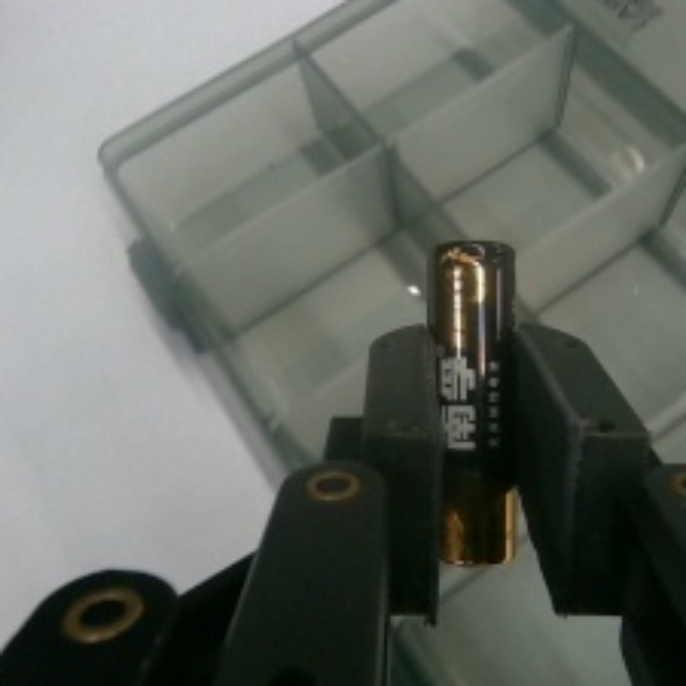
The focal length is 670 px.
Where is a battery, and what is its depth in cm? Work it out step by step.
Pixel: (471, 266)
Edges: (471, 242), (471, 562)
Size in the image = 562 − 242 = 320 px
Real size ≈ 4.8 cm
Depth = focal length × real size / size in the image = 670 × 4.8 / 320 = 10.1 cm
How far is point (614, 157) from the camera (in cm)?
21.1
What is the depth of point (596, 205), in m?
0.160
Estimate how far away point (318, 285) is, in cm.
20.4
